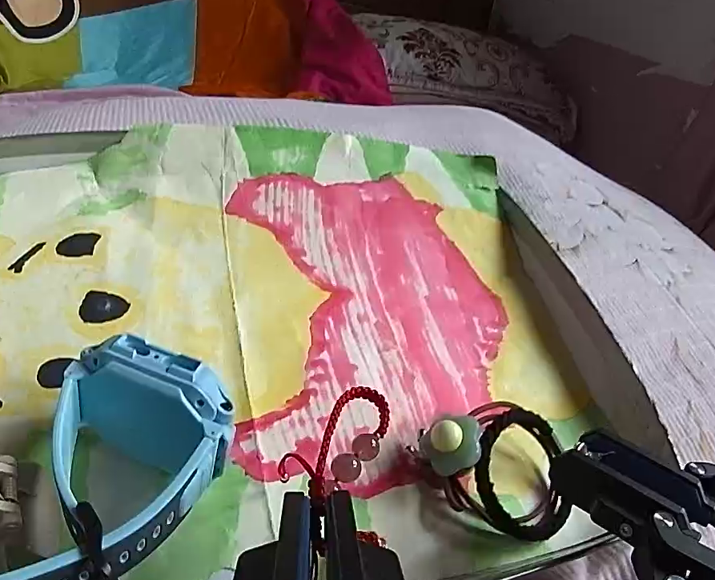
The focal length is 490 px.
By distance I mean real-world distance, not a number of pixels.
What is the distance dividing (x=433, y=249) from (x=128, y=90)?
77.1cm

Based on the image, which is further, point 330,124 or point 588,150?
point 588,150

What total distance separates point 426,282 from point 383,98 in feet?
2.673

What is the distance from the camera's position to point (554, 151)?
0.455m

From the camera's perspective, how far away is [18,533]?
10.8 centimetres

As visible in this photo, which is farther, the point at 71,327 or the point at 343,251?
the point at 343,251

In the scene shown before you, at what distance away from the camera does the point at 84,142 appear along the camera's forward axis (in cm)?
24.6

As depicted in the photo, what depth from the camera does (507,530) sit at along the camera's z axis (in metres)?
0.164

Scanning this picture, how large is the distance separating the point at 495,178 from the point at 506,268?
7.1 cm

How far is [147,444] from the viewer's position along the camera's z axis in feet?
0.448

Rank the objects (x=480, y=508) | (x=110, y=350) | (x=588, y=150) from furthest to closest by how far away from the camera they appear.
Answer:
(x=588, y=150)
(x=480, y=508)
(x=110, y=350)

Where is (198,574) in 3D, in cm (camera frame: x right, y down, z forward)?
(-4.9, 8.6, 12.8)

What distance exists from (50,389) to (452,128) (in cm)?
37.3

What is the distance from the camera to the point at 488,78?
1.092 m

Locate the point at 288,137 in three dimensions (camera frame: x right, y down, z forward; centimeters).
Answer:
(-3.9, -9.3, 28.5)

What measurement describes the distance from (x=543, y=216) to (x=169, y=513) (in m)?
0.330

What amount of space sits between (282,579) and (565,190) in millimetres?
392

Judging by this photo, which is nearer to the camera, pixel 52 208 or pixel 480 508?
pixel 480 508

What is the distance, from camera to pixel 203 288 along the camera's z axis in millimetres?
221

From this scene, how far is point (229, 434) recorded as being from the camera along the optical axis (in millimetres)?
133

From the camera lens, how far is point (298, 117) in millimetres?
367

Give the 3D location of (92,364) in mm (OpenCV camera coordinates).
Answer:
(-80, 20, 132)

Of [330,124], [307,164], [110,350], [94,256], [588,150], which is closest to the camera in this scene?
[110,350]
